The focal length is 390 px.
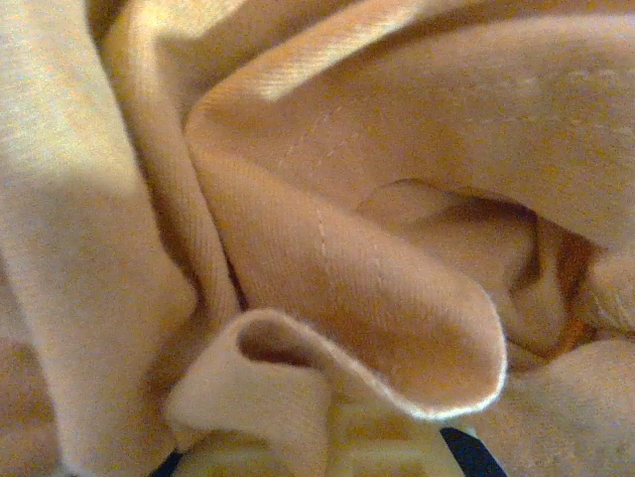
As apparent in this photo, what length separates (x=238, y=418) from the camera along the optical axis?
6.2 centimetres

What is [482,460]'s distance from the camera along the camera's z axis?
2.19 inches

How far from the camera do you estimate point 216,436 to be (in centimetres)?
6.2

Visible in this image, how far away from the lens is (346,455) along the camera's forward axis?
5.8 centimetres

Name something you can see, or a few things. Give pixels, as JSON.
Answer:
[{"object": "stitched hem", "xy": [347, 248]}]

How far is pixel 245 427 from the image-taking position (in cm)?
6.2

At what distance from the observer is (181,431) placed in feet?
0.206
